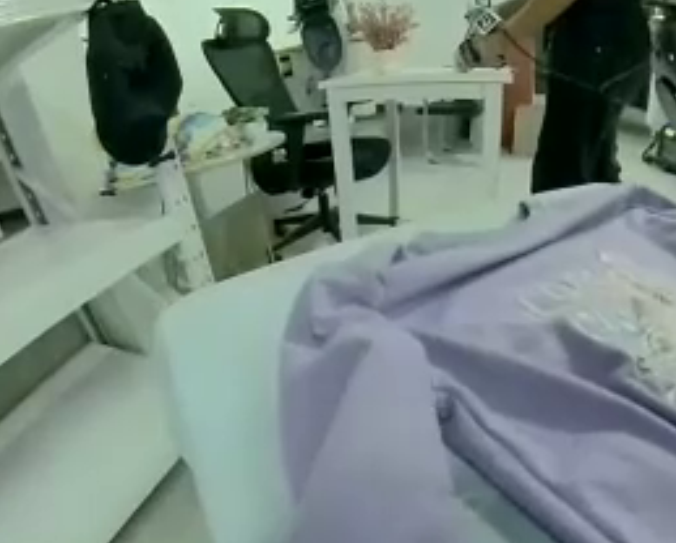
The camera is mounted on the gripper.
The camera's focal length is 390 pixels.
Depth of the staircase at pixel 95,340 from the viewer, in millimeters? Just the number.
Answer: Not visible
